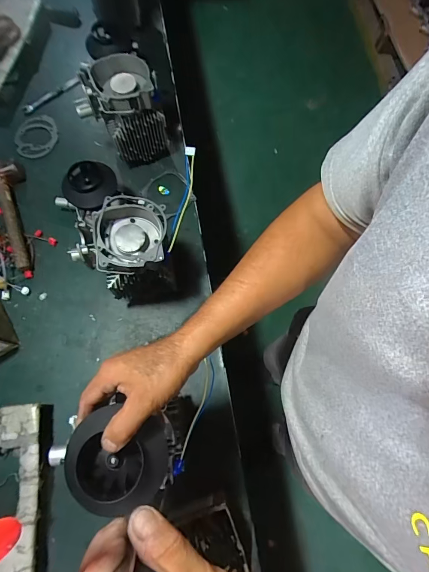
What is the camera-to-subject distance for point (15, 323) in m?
0.728

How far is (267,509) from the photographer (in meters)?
1.258

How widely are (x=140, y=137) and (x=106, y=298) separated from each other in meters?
0.370

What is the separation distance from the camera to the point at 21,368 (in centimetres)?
69.3

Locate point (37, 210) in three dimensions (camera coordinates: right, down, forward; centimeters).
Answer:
(-41.5, -17.6, 80.1)

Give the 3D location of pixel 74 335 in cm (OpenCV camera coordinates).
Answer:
(-29.5, 10.4, 71.8)

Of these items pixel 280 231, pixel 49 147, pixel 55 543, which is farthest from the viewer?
pixel 49 147

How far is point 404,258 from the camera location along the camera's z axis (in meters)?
0.207

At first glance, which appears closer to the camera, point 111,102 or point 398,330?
point 398,330

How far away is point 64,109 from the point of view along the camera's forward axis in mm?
908

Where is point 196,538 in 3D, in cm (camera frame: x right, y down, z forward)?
(-3.1, 44.3, 59.9)

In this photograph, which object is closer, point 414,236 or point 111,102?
point 414,236

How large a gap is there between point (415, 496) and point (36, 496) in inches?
23.99

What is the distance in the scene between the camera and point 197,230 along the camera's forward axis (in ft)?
2.654

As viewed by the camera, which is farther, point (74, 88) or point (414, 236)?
point (74, 88)

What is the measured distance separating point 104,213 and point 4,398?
415 millimetres

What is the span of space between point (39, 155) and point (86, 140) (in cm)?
12.2

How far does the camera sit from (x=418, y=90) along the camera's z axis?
0.682 ft

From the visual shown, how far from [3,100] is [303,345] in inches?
38.50

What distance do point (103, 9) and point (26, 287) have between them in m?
0.756

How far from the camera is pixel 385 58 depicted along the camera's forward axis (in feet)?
6.520

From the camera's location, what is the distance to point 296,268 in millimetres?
381

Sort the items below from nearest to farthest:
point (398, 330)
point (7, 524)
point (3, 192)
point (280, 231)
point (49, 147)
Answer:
point (7, 524) < point (398, 330) < point (280, 231) < point (3, 192) < point (49, 147)
